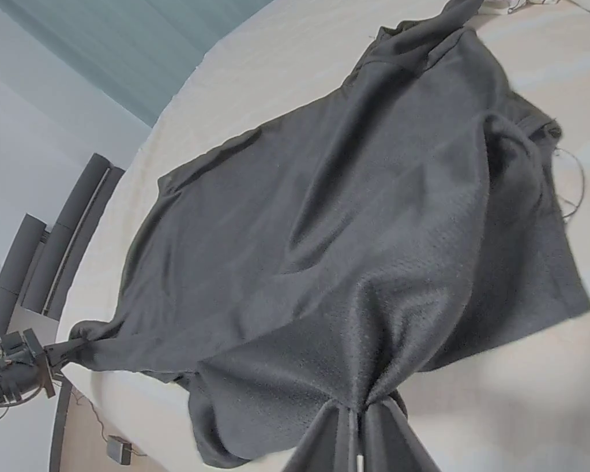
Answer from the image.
Q1. The spot at (288, 180) closer than 60 cm to the lens? (Y/N)
A1. Y

Q2. In this picture, how far from the camera is the spot at (513, 321)?
A2. 11.0 cm

Q3. How far is the spot at (134, 32) from the spot at (232, 98)?
A3. 178.5 cm

Q4. Estimate how far from the lens the spot at (134, 32) is.
A4. 164.6 cm

Q5. How far off is the spot at (170, 73) from whoever took this picture?
A5. 193.4 cm

Q6. What's the camera depth reading for the spot at (143, 6)?
A6. 147.5 cm

Q7. Range to the spot at (232, 98)?
A7. 55.5 cm

Q8. Distance of the spot at (225, 152) from the lens?
A8. 39.7 cm

